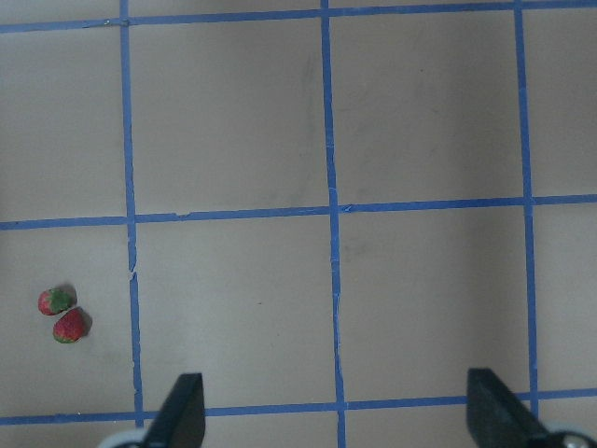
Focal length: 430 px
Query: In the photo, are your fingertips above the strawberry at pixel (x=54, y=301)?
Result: no
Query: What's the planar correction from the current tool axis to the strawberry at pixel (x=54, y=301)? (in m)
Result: left by 0.296 metres, down by 0.063 metres
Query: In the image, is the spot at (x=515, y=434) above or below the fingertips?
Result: below
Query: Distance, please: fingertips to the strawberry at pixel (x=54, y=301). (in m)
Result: 0.445 metres
